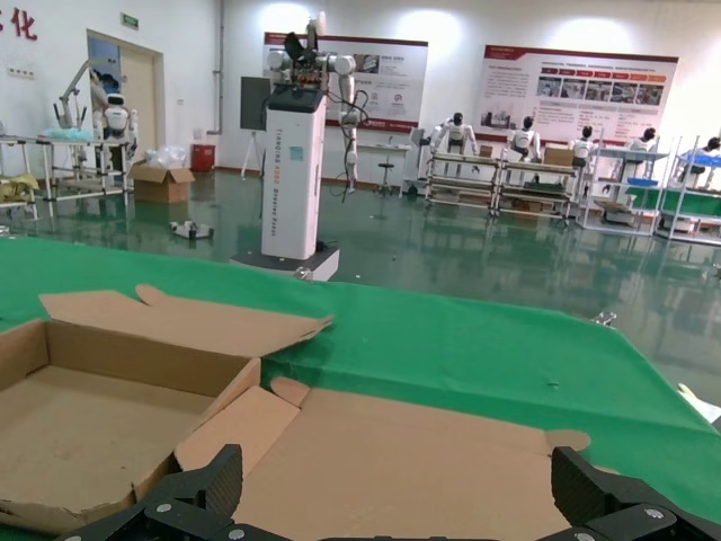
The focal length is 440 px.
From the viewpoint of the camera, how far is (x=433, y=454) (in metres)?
0.385

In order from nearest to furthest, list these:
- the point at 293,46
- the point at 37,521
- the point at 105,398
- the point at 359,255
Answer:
the point at 37,521 → the point at 105,398 → the point at 293,46 → the point at 359,255

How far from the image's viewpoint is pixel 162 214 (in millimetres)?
4573

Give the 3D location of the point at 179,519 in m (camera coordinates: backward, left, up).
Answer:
(-0.098, 0.041, -0.055)

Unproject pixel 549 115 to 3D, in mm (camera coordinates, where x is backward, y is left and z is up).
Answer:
(-6169, -2620, 2219)

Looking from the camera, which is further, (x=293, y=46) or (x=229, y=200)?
(x=229, y=200)

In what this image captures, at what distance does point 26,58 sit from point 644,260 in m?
6.754

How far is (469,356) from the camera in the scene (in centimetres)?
58.9

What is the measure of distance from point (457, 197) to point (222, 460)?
20.980 ft

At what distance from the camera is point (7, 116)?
4.462m

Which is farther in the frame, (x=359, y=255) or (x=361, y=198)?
(x=361, y=198)

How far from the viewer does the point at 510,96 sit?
619.0 cm

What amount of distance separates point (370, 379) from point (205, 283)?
0.393 m

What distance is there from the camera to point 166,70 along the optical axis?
238.35 inches

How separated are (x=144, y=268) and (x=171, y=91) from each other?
6.404m

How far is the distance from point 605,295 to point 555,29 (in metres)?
4.338

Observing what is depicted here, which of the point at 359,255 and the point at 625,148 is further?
the point at 625,148

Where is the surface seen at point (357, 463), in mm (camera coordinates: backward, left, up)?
(-362, 4, -157)

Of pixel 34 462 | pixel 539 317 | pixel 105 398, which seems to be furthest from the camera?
pixel 539 317

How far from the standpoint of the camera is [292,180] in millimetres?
2599

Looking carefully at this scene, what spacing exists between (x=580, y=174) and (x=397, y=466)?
621.4 cm

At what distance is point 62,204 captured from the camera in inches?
178.26

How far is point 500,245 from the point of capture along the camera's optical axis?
15.138 ft
